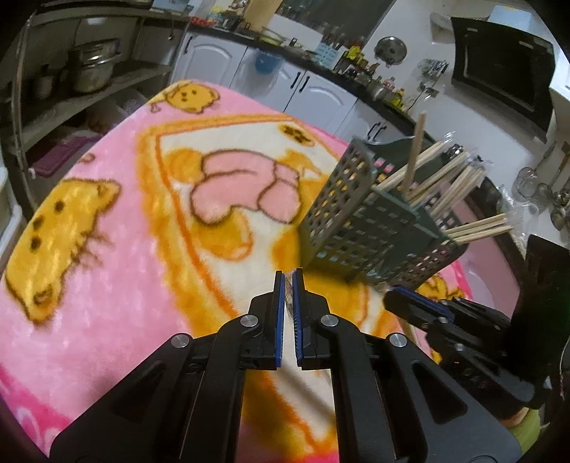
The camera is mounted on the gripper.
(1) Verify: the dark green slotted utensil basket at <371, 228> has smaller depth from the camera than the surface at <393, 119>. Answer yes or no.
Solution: Yes
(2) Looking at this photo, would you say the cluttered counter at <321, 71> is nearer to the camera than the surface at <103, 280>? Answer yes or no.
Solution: No
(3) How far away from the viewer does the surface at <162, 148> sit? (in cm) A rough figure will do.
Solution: About 24 cm
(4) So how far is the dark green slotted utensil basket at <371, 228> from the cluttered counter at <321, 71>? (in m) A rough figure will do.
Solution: About 1.41 m
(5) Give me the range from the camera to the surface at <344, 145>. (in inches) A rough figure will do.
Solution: About 23 in
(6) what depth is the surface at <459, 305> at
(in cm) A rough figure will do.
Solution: About 14 cm
